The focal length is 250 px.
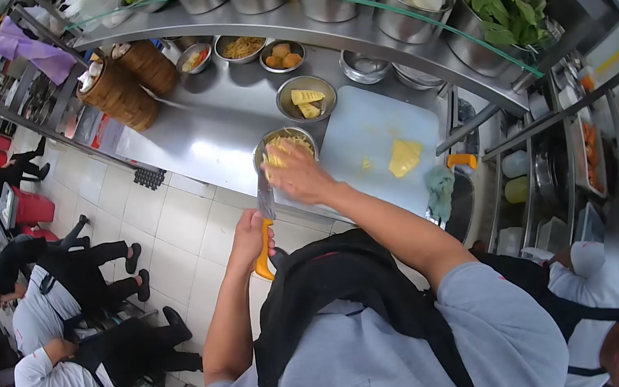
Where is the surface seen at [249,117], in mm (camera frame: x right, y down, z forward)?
(-190, -242, 754)

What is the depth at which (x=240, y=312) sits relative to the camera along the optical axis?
433 mm

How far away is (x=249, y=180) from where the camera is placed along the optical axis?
73.1 centimetres

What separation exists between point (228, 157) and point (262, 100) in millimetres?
218

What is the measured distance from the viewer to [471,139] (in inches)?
43.16

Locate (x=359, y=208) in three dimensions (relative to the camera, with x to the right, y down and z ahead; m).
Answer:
(0.099, 0.029, 0.487)

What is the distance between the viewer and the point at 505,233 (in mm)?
1125

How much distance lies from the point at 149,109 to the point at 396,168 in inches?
33.89

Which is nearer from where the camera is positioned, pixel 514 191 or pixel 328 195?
pixel 328 195

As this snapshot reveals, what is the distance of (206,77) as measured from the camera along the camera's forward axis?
801 mm

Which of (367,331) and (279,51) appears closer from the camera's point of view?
(367,331)

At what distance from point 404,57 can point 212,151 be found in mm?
622

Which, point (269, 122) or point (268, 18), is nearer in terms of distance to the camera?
point (268, 18)

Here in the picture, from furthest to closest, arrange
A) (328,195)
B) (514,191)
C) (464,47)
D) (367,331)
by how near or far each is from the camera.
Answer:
(514,191), (328,195), (464,47), (367,331)

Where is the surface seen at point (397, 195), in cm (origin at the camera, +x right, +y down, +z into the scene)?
(24.6, 0.7, 67.4)

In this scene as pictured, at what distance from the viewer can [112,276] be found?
1.43 meters

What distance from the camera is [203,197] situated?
1.54 m

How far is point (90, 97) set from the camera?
1.552 feet

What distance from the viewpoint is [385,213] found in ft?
1.52

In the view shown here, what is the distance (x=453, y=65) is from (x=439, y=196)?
406 millimetres

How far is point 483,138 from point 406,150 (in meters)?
1.44

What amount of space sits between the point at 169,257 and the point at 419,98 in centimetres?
170.8

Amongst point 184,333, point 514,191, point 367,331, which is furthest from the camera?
point 184,333
